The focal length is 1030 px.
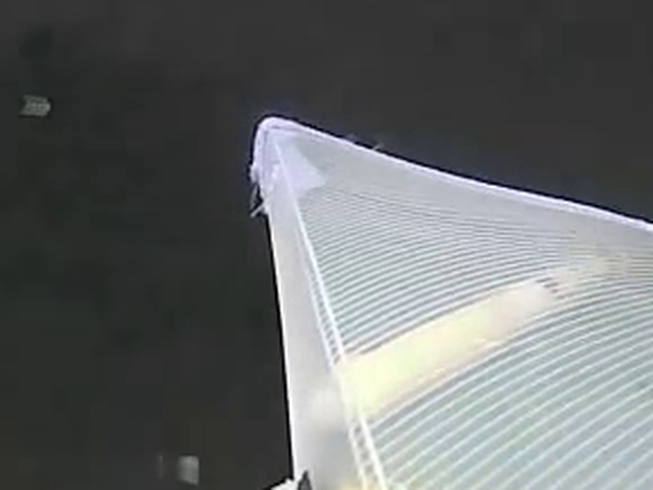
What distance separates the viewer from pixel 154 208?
305mm

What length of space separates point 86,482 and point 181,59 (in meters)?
0.126

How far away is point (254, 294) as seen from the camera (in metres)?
0.302

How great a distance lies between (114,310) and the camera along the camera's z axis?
0.296 meters

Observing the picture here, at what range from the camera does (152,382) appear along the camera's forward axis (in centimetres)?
29.2

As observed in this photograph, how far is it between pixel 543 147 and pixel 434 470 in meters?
0.164

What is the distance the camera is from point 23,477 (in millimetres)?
282

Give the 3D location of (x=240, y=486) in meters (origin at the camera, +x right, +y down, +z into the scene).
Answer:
(-0.024, 0.068, 0.288)

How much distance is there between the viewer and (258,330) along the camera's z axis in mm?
300

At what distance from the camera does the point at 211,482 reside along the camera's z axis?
0.944 feet

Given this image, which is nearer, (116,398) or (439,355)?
(439,355)

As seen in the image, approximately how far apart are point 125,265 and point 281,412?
61 millimetres

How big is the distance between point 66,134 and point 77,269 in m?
0.040

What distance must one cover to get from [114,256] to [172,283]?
0.059 feet

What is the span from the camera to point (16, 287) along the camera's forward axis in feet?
0.967

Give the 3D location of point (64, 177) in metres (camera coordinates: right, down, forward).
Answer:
(-0.074, -0.019, 0.304)

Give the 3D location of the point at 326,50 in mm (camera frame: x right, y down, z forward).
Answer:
(0, -59, 324)

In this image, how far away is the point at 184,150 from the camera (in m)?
0.310

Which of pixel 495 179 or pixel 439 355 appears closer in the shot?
pixel 439 355

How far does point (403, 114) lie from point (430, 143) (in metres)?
0.012

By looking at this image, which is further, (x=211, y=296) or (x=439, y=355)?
(x=211, y=296)
